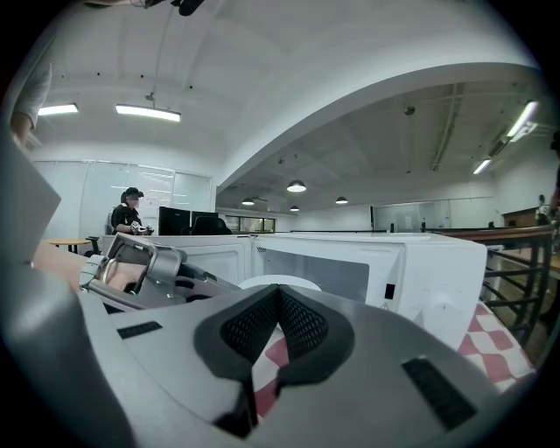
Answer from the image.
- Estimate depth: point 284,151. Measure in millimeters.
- 3505 millimeters.
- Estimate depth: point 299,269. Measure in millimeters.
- 511 millimeters.
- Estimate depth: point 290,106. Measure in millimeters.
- 1331 millimeters.
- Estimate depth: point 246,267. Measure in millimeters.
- 342 millimeters.
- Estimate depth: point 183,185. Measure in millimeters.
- 2735 millimeters.
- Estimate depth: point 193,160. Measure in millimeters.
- 2786 millimeters.
